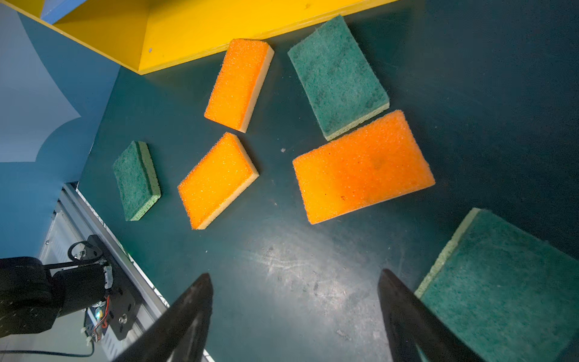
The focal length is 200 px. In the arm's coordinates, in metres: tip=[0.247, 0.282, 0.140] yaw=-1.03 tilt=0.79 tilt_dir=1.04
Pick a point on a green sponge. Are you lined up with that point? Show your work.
Green sponge: pixel (346, 94)
Spot straight below the gripper: (343, 242)
Error right in the picture: about 0.016 m
Error up in the picture: about 0.139 m
Picture right, in the arm's axes = (cos(yaw), sin(yaw)) = (cos(-1.03), sin(-1.03)) = (0.515, -0.857)
Picture up, in the arm's axes = (-sin(yaw), cos(yaw)) = (0.857, 0.515)
Move = error right * picture right + error up * picture up = 0.016 * (0.515, -0.857) + 0.139 * (0.857, 0.515) = (0.127, 0.058) m
New position = tip + move = (0.247, 0.282) + (0.127, 0.058) = (0.374, 0.340) m
Distance to move = sqrt(0.127^2 + 0.058^2) = 0.140 m
Lined up (within 0.02 m)? 0.140 >= 0.02, so no
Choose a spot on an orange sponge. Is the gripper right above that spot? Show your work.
Orange sponge: pixel (371, 166)
Spot straight below the gripper: (343, 242)
Error right in the picture: about 0.033 m
Error up in the picture: about 0.067 m
Picture right, in the arm's axes = (cos(yaw), sin(yaw)) = (cos(-1.03), sin(-1.03)) = (0.515, -0.857)
Picture up, in the arm's axes = (-sin(yaw), cos(yaw)) = (0.857, 0.515)
Move = error right * picture right + error up * picture up = 0.033 * (0.515, -0.857) + 0.067 * (0.857, 0.515) = (0.074, 0.006) m
New position = tip + move = (0.247, 0.282) + (0.074, 0.006) = (0.321, 0.288) m
Distance to move = sqrt(0.074^2 + 0.006^2) = 0.074 m
Lined up (within 0.02 m)? 0.074 >= 0.02, so no
